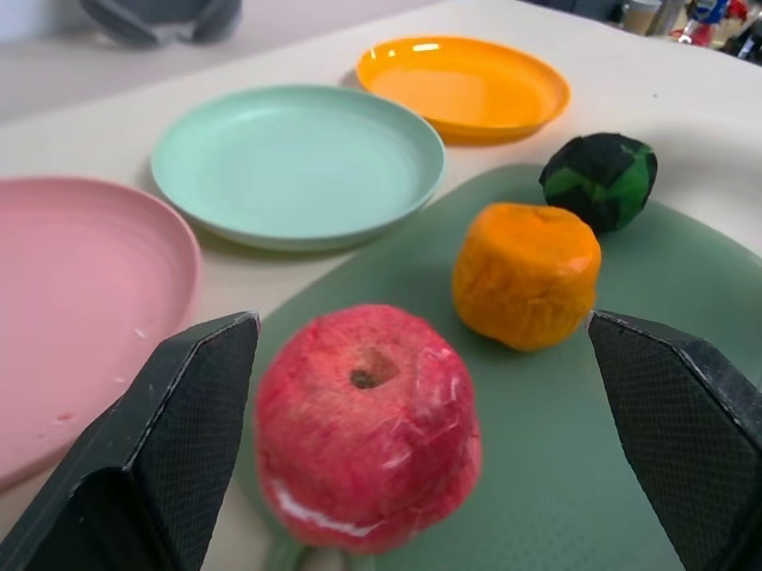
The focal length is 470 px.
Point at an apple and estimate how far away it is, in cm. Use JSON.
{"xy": [363, 441], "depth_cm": 12.2}
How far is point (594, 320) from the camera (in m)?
0.10
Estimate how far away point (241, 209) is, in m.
0.29
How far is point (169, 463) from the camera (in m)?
0.06
